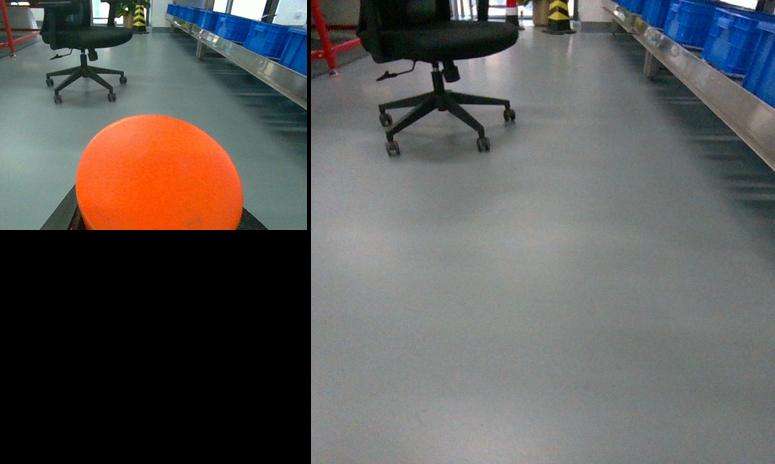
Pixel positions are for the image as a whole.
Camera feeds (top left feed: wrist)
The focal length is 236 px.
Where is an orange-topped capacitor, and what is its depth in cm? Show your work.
Position in the image: (159, 187)
Endpoints: (76, 192), (242, 192)
Span in the image = 242 - 76 = 166 px
Physical span ≈ 4.5 cm
Distance = focal length * physical span / span in the image = 236 * 4.5 / 166 = 6.4 cm
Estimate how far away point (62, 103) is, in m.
1.57
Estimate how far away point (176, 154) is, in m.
0.07
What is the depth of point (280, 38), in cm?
117.1
